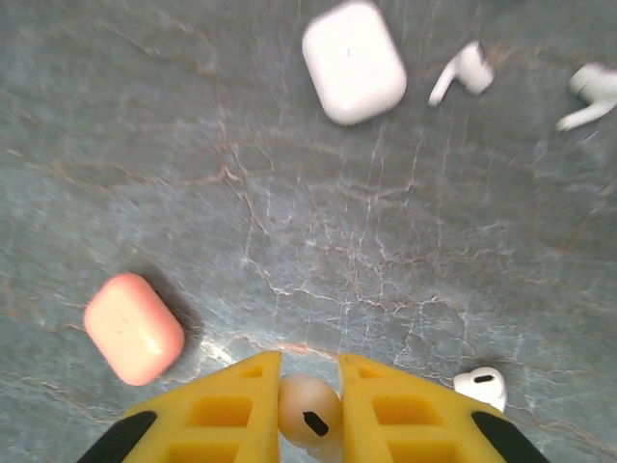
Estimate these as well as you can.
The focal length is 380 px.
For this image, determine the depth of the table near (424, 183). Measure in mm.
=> about 193 millimeters
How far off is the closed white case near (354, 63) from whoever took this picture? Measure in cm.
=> about 18.7 centimeters
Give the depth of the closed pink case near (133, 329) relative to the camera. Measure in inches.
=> about 8.1 inches
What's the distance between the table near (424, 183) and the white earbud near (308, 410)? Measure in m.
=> about 0.140 meters
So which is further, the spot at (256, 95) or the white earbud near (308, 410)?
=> the spot at (256, 95)
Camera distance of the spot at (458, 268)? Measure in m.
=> about 0.186 meters
